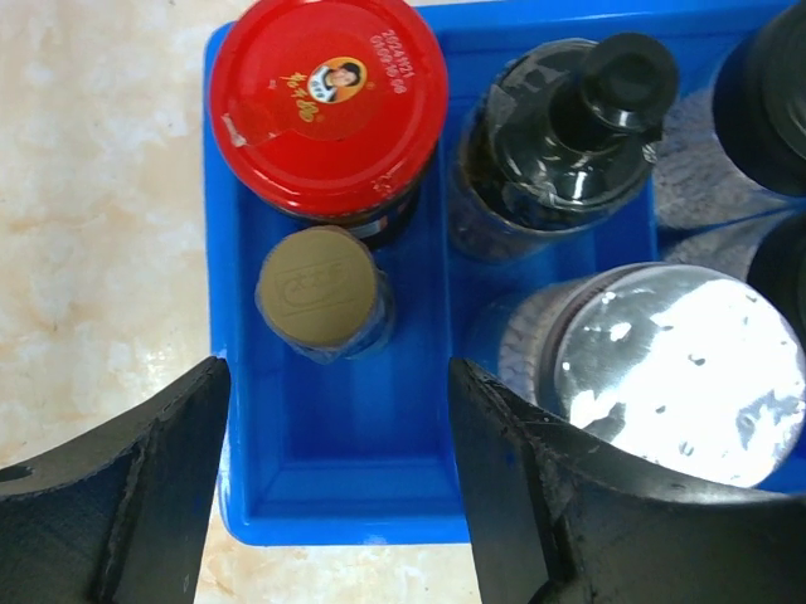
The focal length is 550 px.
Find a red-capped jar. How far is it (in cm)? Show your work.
Position in the image: (329, 68)
Edge pixels: (215, 66), (436, 139)
Apparent size = √((436 − 215)² + (139 − 66)²) = 233 px
Physical size ≈ 6.3 cm
Depth = focal length × physical size ÷ apparent size = 550 × 6.3 ÷ 233 = 14.9 cm
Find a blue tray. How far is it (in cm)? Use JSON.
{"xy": [336, 464], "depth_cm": 27.3}
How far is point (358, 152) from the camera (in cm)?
14.5
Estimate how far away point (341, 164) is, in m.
0.145
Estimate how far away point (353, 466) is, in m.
0.272
